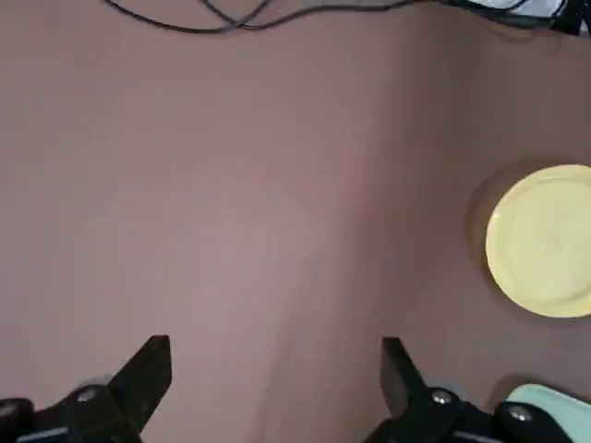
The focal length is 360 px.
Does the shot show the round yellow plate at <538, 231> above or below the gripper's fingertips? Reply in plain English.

The round yellow plate at <538, 231> appears above the gripper's fingertips in the shot.

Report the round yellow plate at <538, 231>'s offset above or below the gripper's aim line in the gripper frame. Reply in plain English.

Moving 0.008 meters up aligns it.

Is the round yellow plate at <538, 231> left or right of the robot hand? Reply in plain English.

Pretty sure it's right.

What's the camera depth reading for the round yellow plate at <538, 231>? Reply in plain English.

It's about 0.448 meters away.

